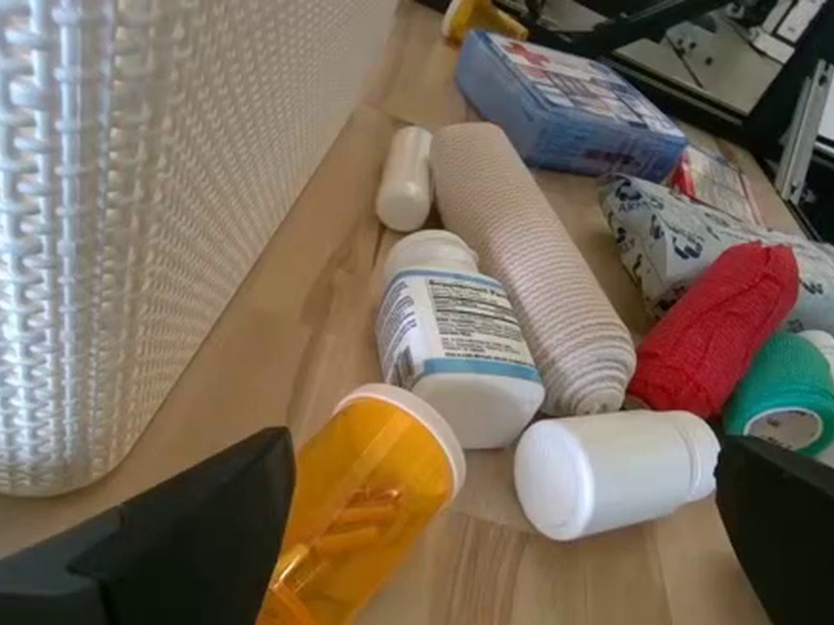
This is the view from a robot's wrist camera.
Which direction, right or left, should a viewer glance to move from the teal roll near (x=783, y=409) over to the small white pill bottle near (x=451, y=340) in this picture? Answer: Left
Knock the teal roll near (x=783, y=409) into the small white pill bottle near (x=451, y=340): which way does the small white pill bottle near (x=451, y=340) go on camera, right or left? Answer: Left
